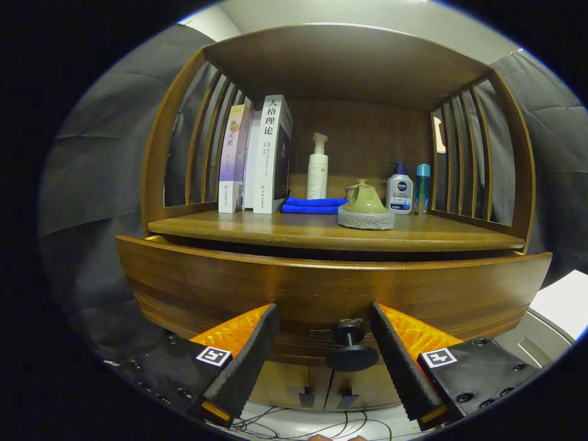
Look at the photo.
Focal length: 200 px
Depth reading at pixel 232,172? Roughly is fine.
Around 33 cm.
Tell me the distance between the white pump bottle located at 318,168 and pixel 232,172. Roughly is fine.
Around 18 cm.
Would the folded blue cloth located at 313,203 be more than 15 cm from the camera in this shot? Answer yes or no.
Yes.
Is the camera more than 100 cm away from the white pump bottle located at 318,168? Answer yes or no.
No.
Camera-to-green teapot located at 366,198 range? Roughly is fine.
Around 23 cm.
